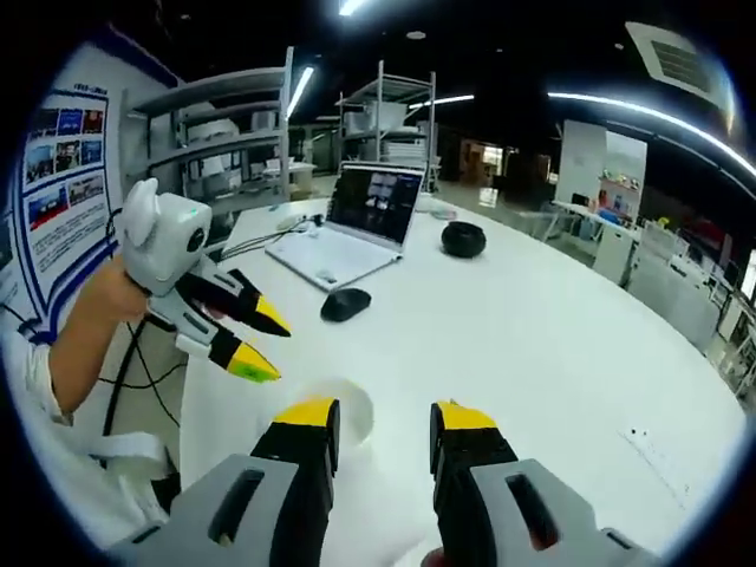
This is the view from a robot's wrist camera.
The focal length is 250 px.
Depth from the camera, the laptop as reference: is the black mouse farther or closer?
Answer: Closer
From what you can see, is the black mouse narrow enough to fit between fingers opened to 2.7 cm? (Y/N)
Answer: N
